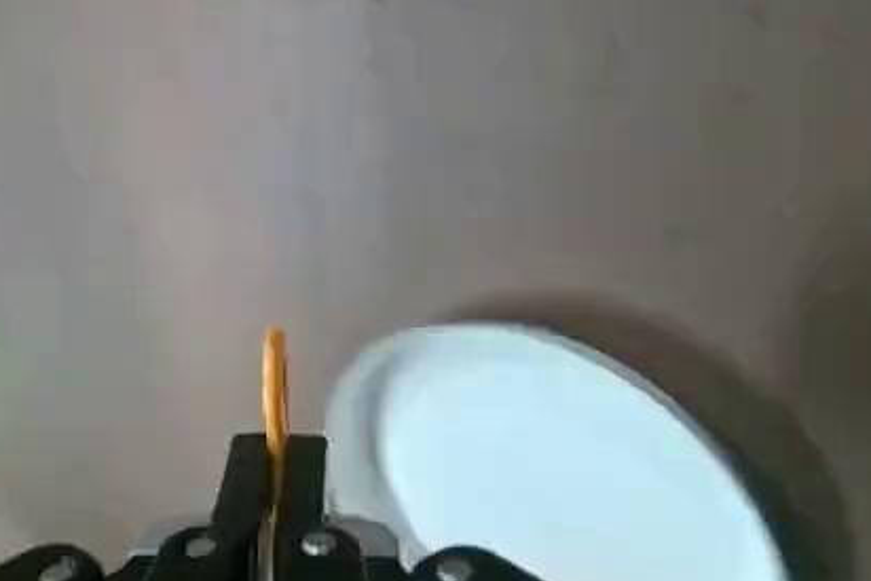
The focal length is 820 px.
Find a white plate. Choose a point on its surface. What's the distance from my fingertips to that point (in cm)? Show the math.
Where the fingertips would meet: at (283, 474), depth ≈ 15.6 cm
White plate: at (502, 438), depth ≈ 32.4 cm
Forward = object depth − fingertip depth = 32.4 − 15.6 = 16.8 cm
Right of the fingertips ≈ 7.7 cm
Down from the fingertips ≈ 4.5 cm
Straight-line distance = √(forward² + right² + down²) = √(16.8² + 7.7² + 4.5²) = 19.0 cm
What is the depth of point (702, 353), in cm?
26.7
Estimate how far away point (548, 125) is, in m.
0.272
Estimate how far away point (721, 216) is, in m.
0.249
